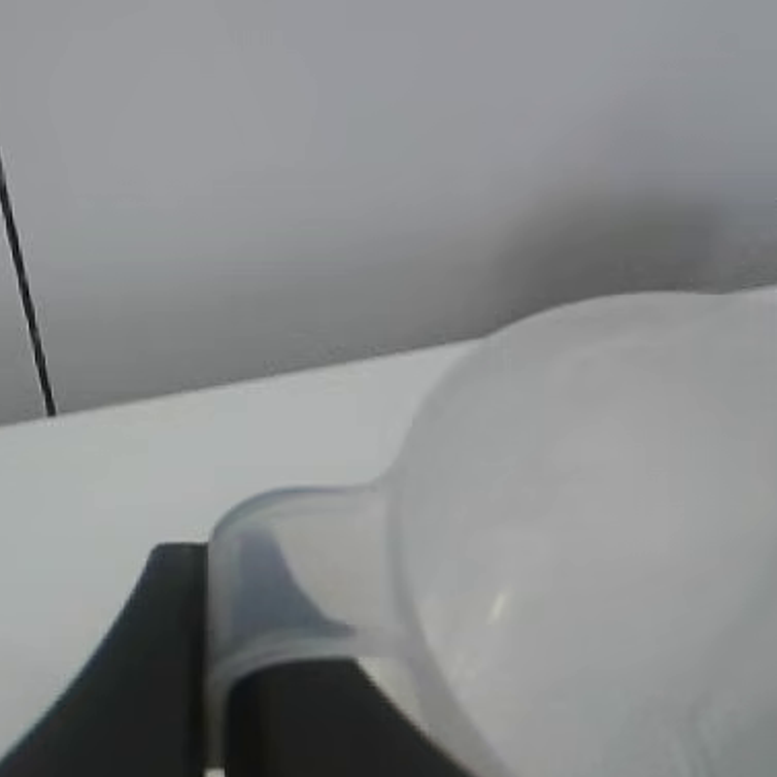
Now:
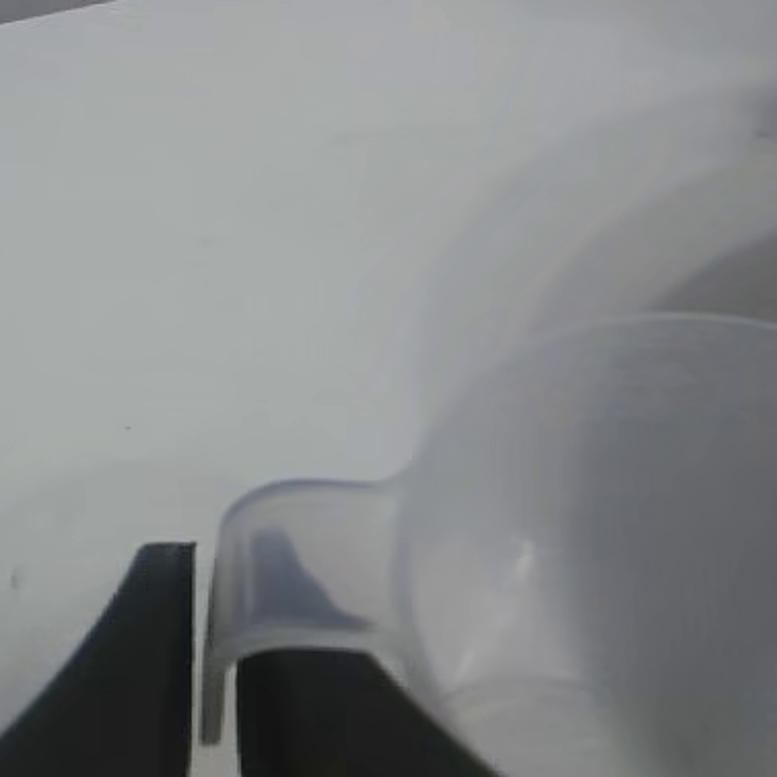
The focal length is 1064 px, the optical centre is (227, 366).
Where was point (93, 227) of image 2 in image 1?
hidden
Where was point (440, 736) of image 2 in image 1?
on the gripper
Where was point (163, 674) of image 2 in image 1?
on the gripper
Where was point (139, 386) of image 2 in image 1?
out of view
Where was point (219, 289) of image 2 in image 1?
hidden
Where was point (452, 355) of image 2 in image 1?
out of view
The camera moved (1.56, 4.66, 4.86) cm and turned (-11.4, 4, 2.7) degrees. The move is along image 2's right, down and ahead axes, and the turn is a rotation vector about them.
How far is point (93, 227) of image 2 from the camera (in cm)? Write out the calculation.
Same point in image 1: hidden, so can't triangulate
Depth by eye ≈ 28.4 cm
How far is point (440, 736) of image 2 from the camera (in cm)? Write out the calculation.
Same point in image 1: it moves with the camera, so can't triangulate
Depth by eye ≈ 8.1 cm
